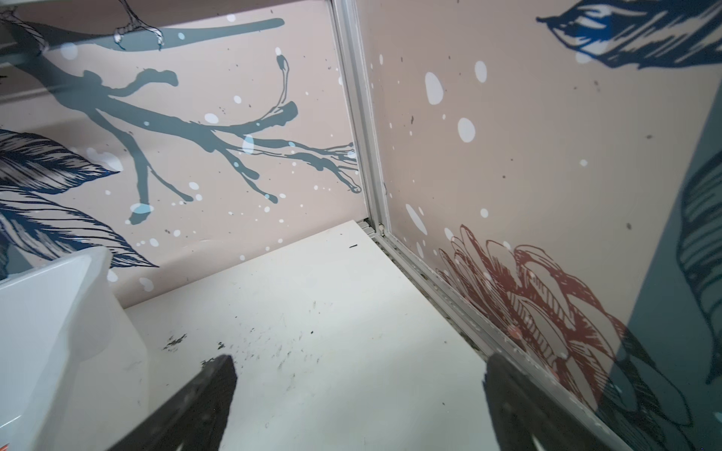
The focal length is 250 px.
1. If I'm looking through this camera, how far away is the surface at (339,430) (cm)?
22.7 cm
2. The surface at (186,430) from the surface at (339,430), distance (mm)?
202 mm
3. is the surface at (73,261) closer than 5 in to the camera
no
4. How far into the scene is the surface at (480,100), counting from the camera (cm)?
22.4 cm
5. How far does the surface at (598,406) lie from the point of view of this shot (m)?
0.231 m
